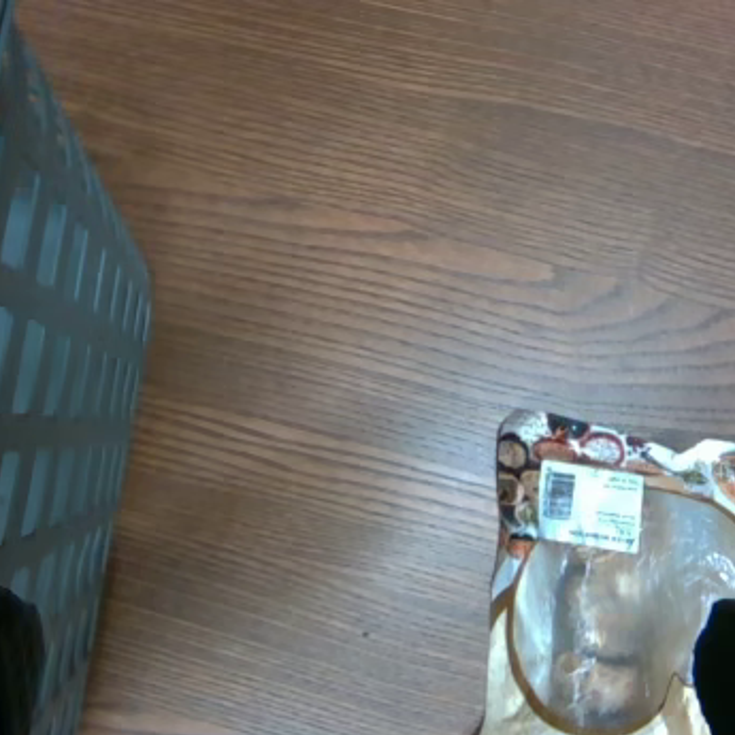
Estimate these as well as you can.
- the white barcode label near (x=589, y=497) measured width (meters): 0.048
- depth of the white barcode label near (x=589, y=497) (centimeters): 34.1
